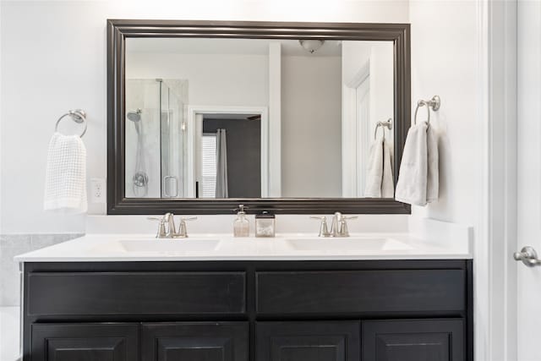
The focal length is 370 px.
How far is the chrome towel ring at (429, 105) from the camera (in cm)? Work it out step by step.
Edge pixels: (438, 95), (412, 124)
Physical size ≈ 16.4 cm
Size in pixels = √((438 - 412)² + (124 - 95)²) = 39 px
Depth = focal length × physical size / size in pixels = 370 × 16.4 / 39 = 155.6 cm
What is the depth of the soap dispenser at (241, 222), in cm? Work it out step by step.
Edge pixels: (240, 204), (241, 237)
Physical size ≈ 15.3 cm
Size in pixels = √((241 - 240)² + (237 - 204)²) = 33 px
Depth = focal length × physical size / size in pixels = 370 × 15.3 / 33 = 171.5 cm
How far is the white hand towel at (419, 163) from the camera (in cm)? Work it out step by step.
Edge pixels: (426, 121), (413, 205)
Physical size ≈ 34.8 cm
Size in pixels = √((426 - 413)² + (205 - 121)²) = 85 px
Depth = focal length × physical size / size in pixels = 370 × 34.8 / 85 = 151.5 cm
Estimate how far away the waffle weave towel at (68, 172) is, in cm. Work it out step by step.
Edge pixels: (70, 135), (66, 209)
Physical size ≈ 32.8 cm
Size in pixels = √((70 - 66)² + (209 - 135)²) = 74 px
Depth = focal length × physical size / size in pixels = 370 × 32.8 / 74 = 164.0 cm
